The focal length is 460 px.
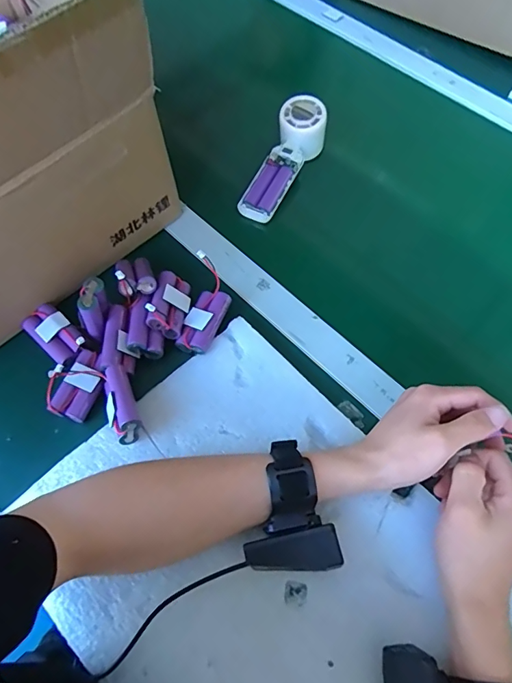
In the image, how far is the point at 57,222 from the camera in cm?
40.0

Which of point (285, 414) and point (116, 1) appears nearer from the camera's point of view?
point (116, 1)

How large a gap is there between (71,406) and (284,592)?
0.243 metres

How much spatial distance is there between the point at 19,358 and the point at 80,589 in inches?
8.91

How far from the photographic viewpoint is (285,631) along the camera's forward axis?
343 millimetres

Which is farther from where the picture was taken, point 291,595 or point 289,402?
point 289,402

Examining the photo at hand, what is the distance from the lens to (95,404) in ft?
1.411

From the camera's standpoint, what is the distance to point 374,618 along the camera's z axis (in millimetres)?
351

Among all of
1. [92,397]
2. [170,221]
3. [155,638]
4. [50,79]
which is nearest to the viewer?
[50,79]

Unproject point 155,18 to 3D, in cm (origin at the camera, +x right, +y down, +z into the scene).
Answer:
(-33.8, -108.7, 153.8)

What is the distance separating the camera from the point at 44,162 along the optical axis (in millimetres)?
352

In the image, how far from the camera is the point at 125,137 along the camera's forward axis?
39.7 cm

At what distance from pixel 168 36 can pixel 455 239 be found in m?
1.529

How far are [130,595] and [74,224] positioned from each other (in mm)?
317

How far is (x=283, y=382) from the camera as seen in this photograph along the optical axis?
429 mm

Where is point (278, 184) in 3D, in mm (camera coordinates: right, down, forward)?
(27, -187, 542)

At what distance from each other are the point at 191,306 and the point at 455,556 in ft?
1.028

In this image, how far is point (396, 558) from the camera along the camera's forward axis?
36.6 centimetres

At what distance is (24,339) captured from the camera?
466mm

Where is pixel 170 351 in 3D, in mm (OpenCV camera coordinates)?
(-85, 10, 455)

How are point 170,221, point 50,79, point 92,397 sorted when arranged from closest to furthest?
point 50,79
point 92,397
point 170,221

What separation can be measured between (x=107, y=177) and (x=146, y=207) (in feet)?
0.232

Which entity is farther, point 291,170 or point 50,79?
point 291,170
